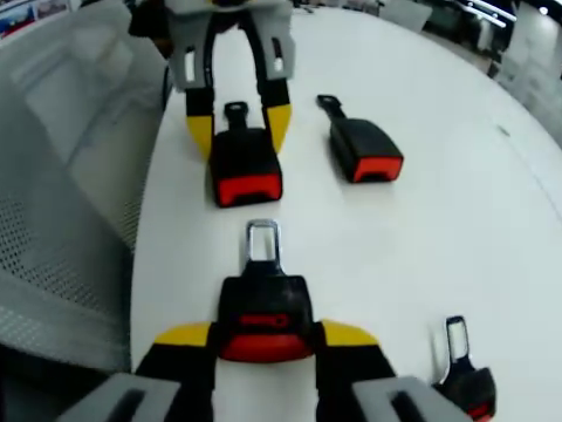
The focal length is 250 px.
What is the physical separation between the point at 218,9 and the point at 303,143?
0.475 feet

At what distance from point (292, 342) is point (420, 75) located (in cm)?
59.5

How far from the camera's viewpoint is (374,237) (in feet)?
0.56

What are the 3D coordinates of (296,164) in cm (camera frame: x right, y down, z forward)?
(1.4, -4.0, 21.3)

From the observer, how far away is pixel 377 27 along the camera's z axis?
89.6 centimetres

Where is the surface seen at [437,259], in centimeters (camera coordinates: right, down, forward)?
(12.2, 3.7, 16.1)

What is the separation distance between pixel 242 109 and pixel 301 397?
268 mm

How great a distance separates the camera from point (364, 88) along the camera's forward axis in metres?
0.33

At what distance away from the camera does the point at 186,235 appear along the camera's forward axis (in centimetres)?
16.4

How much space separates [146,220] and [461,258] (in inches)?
10.04

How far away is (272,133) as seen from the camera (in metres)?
0.20

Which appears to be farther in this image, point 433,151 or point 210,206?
point 433,151

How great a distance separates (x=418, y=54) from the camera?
607 mm

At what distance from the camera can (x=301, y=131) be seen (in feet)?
0.80

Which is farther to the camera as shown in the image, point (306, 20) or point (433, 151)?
point (306, 20)

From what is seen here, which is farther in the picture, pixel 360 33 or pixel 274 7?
pixel 360 33

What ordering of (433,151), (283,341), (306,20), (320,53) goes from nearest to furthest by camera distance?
(283,341) < (433,151) < (320,53) < (306,20)

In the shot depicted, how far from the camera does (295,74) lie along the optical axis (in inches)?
13.69

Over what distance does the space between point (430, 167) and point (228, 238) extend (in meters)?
0.22

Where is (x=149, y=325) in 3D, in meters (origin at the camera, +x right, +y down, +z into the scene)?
(-0.078, 0.070, 0.122)

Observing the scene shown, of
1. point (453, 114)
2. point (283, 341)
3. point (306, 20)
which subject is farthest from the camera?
point (306, 20)

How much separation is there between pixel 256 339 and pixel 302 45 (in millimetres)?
586

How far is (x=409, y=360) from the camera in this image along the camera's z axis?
117mm
